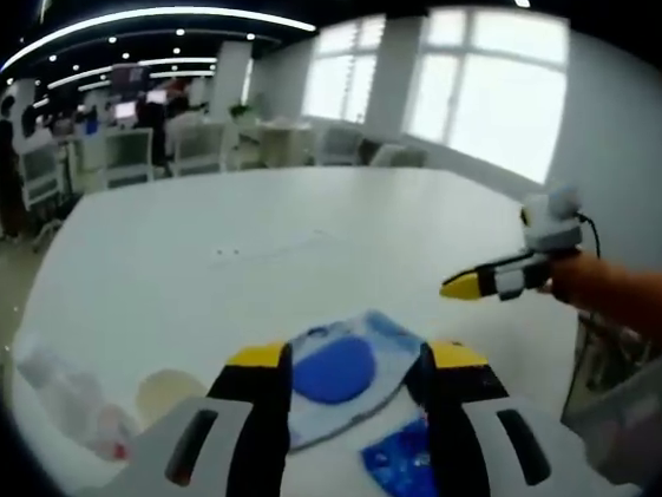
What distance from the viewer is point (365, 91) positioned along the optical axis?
2.96 metres

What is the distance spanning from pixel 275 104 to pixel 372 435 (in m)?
5.76

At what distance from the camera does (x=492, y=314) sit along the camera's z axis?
38.3 centimetres

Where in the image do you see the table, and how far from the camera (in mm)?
(262,244), 496 mm

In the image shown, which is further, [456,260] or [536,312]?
[456,260]

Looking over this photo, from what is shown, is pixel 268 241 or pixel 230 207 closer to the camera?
pixel 268 241

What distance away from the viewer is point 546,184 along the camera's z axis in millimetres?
1541

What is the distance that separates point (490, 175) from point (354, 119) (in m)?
2.06

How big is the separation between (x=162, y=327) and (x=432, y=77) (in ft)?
10.15

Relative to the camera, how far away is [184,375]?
0.16m

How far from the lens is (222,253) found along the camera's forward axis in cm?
44.9

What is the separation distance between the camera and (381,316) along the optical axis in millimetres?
337

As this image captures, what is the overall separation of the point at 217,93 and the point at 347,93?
3.01 metres

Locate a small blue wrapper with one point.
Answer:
(401,466)

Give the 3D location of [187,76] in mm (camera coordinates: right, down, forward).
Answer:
(-3384, -3780, 3950)

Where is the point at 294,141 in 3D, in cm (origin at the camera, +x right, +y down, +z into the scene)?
(-48.1, -134.1, 293.3)

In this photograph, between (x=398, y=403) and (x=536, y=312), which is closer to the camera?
(x=398, y=403)

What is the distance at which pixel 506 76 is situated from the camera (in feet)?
5.01

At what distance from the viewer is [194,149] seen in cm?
174.2
